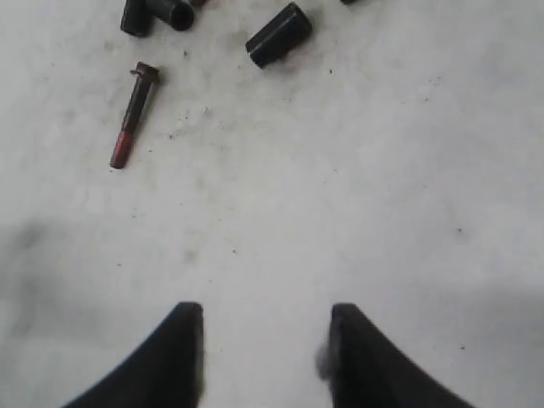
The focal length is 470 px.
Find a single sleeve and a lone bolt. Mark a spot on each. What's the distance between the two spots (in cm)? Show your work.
Single sleeve: at (278, 35), depth ≈ 24.8 cm
Lone bolt: at (133, 114), depth ≈ 31.8 cm
Offset across the image ≈ 10.1 cm
Depth offset = 31.8 − 24.8 = 7.0 cm
Straight-line distance = √(offset across the image² + depth offset²) = √(10.1² + 7.0²) = 12.3 cm
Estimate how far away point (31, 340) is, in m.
0.36
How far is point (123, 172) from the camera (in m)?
0.32
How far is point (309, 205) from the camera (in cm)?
23.9
